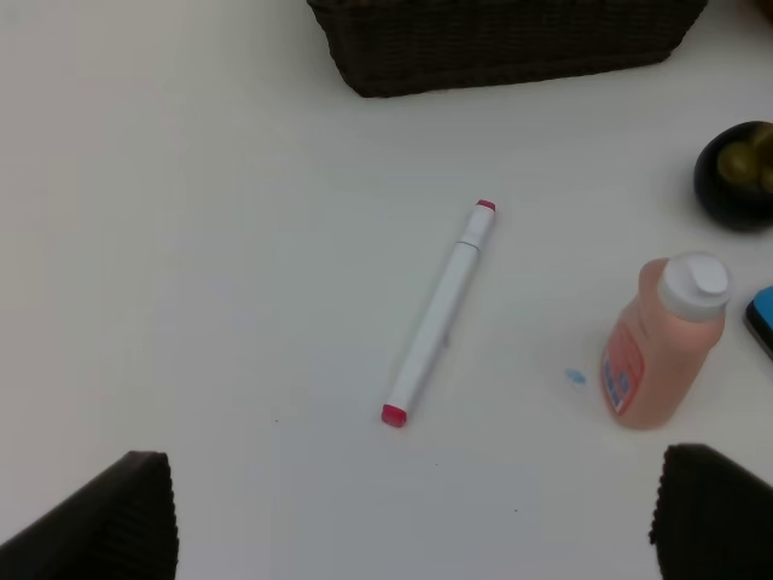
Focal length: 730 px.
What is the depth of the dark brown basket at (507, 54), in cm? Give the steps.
True size ~ 23.3 cm
Edge pixels: (330, 48), (674, 48)
Apparent size = 674 - 330 = 344 px
Depth = focal length * true size / apparent size = 730 * 23.3 / 344 = 49.4 cm
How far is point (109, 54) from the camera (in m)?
0.525
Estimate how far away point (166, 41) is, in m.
0.533
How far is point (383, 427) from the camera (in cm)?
36.7
